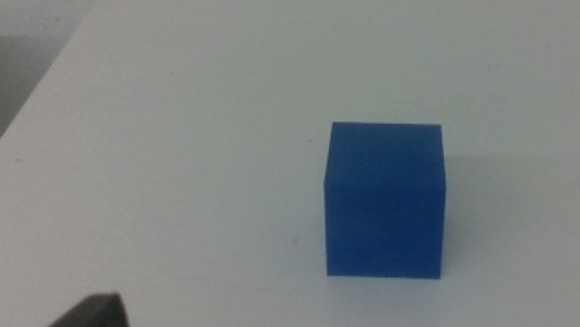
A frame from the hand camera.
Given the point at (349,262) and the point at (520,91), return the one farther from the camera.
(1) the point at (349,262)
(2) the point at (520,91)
(2) the point at (520,91)

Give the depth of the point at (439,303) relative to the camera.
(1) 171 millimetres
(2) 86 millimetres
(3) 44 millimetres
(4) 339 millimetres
(4) 339 millimetres

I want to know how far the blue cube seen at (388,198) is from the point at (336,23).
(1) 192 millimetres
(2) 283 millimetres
(2) 283 millimetres

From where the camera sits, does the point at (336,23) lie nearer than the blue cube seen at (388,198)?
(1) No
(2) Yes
(1) No

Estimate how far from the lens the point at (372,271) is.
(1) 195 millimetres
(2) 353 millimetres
(2) 353 millimetres

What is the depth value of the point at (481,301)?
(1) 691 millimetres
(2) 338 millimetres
(2) 338 millimetres

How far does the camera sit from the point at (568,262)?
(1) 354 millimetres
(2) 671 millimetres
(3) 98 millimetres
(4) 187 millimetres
(1) 354 millimetres

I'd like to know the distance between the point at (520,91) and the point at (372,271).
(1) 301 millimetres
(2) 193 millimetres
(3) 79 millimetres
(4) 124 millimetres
(2) 193 millimetres

